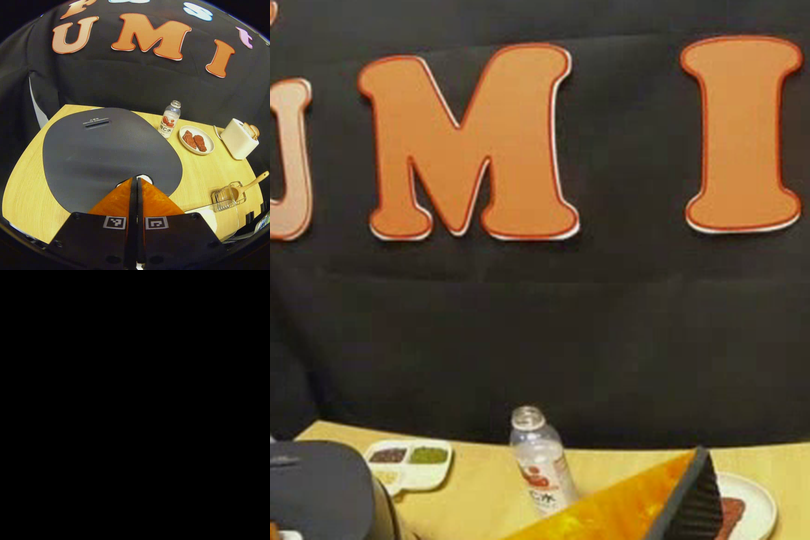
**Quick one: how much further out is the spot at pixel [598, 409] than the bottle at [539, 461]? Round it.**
26 cm.

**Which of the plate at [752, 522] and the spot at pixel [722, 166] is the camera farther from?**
The spot at pixel [722, 166].

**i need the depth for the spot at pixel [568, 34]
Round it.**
80 cm.

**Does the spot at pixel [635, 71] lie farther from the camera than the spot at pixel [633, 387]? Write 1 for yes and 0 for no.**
0

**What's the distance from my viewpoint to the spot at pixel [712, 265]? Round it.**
82 cm.

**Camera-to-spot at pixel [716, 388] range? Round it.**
88 cm.

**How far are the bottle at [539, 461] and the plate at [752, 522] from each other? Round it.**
26 cm.

